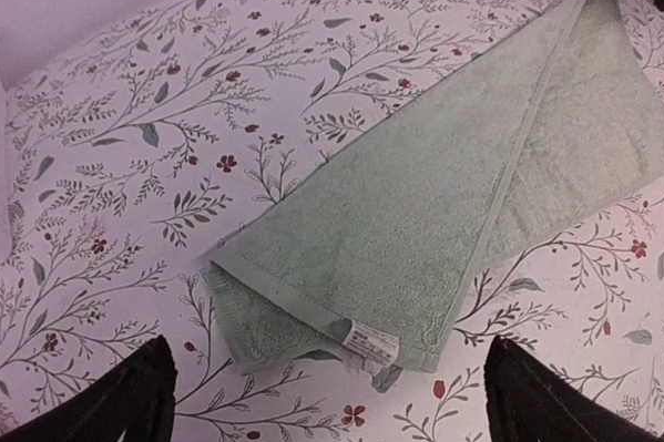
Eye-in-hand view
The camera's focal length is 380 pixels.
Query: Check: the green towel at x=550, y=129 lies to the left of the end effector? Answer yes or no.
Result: No
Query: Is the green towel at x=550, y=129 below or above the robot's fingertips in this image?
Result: Above
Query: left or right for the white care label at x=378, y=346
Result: right
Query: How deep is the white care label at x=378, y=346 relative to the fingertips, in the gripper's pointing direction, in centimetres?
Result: 8.7
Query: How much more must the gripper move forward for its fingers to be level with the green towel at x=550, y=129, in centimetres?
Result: 22.8
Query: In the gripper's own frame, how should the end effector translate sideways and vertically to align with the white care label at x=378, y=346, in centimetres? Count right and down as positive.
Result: 3.0, 10.3
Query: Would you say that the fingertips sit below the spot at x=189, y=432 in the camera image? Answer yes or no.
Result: No
